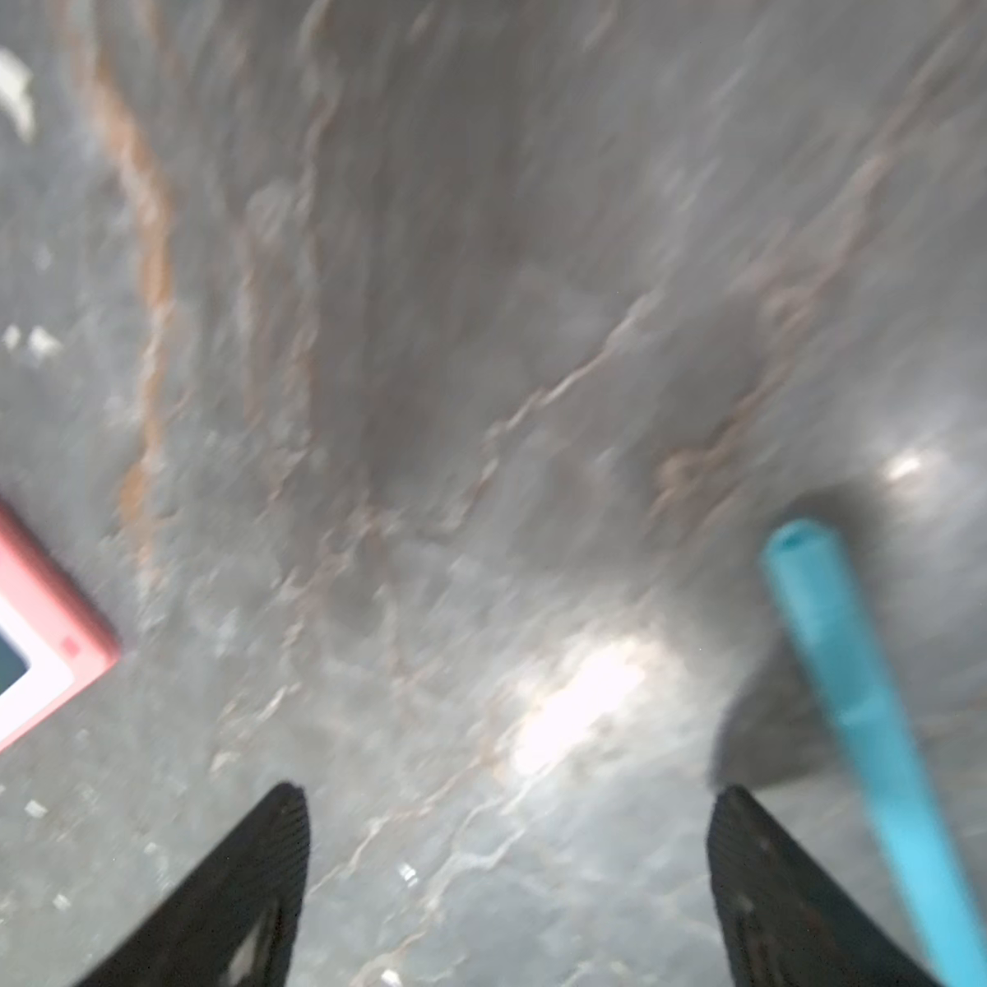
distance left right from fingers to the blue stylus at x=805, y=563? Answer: Right by 1.5in
